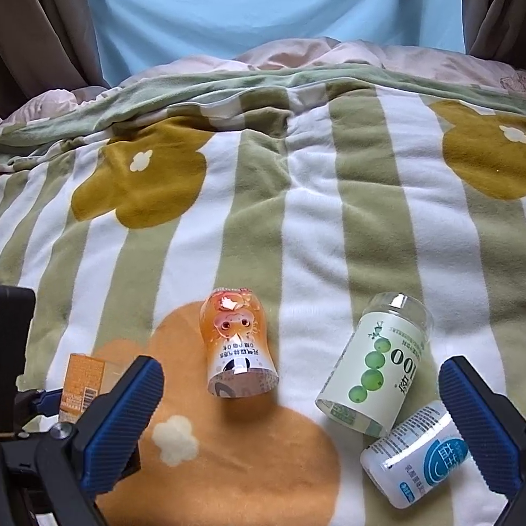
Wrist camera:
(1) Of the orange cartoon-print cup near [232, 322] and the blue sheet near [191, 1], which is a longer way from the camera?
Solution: The blue sheet
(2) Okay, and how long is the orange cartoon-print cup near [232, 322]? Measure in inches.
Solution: ~3.6 in
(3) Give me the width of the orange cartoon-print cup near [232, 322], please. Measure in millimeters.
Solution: ~51 mm
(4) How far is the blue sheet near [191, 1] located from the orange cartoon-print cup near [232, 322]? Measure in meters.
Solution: ~0.911 m
